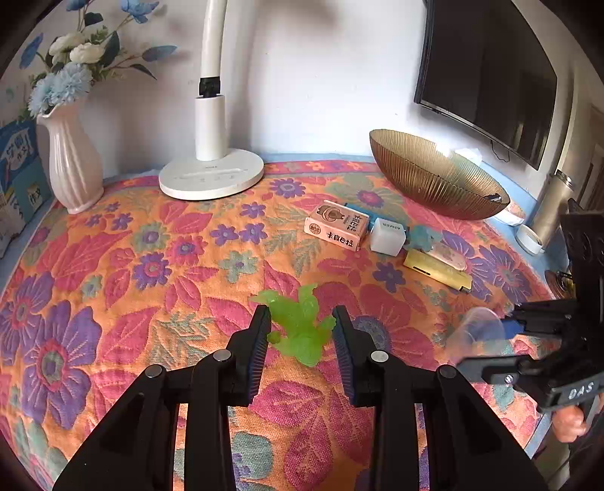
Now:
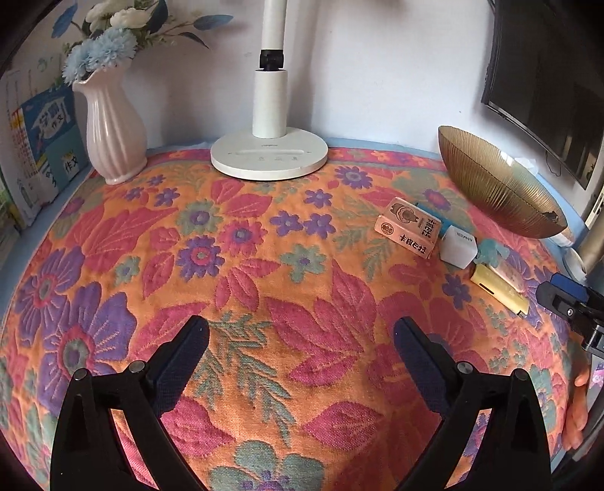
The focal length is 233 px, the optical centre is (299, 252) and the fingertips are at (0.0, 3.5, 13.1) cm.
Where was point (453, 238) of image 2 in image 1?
[379, 229]
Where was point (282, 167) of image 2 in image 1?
[220, 186]
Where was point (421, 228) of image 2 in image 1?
[347, 224]
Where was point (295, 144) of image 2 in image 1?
[233, 164]
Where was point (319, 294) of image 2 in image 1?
[252, 290]
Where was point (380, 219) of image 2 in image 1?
[307, 221]
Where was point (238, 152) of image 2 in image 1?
[183, 176]
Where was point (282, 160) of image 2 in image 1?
[220, 180]
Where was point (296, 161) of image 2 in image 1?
[233, 179]
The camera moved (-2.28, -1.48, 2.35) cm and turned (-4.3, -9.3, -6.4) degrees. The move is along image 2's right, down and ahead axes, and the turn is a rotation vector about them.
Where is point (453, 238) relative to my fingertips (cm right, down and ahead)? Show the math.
In image 1: (379, 229)
Lens distortion: too large to triangulate
Depth by eye ≈ 17.0 cm
Right of the camera ≈ 13.4 cm
Down from the camera ≈ -1.2 cm
Offset = (right, down, depth) − fingertips = (13.4, -1.2, 17.0) − (0.0, 3.5, 13.1) = (13.4, -4.7, 3.9) cm
Between the fingers? no
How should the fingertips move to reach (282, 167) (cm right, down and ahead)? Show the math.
In image 1: (220, 186)
Lens distortion: too large to triangulate
Depth by eye ≈ 24.4 cm
Right of the camera ≈ -1.9 cm
Down from the camera ≈ -9.4 cm
Offset = (right, down, depth) − fingertips = (-1.9, -9.4, 24.4) − (0.0, 3.5, 13.1) = (-1.9, -12.9, 11.3) cm
Between the fingers? no
